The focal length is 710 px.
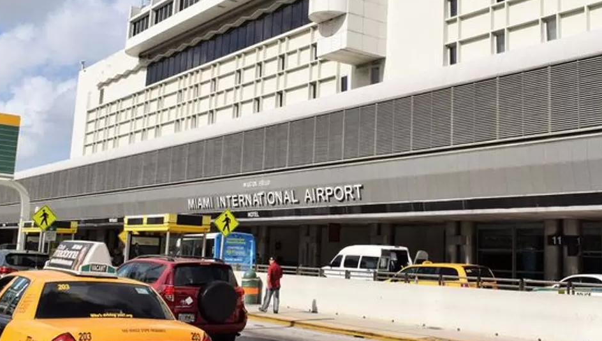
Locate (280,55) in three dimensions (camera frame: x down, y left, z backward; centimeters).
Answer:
(-819, 141, -5068)

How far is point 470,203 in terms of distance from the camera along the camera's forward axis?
30.0 meters

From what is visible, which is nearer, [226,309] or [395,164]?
[226,309]

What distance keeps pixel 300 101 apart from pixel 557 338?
1194 inches

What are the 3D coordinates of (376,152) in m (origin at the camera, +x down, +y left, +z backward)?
(-0.89, -3.76, -35.05)

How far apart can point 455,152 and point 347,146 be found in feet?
25.7

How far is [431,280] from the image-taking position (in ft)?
80.2

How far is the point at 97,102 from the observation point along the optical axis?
7903 cm

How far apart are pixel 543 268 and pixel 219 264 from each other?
2309cm

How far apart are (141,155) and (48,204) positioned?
20.6 metres

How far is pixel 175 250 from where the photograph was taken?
40042 millimetres

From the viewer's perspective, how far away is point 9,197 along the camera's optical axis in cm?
8232

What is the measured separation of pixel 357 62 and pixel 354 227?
10391 mm

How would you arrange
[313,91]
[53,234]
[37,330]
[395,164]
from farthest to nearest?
[313,91] → [53,234] → [395,164] → [37,330]

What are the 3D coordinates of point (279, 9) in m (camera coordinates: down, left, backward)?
(-11.92, 1.55, -52.44)

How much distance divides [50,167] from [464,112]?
55.8 meters

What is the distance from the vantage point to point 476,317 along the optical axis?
19.4 m

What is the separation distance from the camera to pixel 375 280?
23904mm

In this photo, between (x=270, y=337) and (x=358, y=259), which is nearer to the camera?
(x=270, y=337)

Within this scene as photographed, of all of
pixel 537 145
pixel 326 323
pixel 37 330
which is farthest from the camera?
pixel 537 145

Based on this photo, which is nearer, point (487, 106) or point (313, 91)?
point (487, 106)

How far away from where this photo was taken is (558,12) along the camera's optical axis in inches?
1272

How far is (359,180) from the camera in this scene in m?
36.1
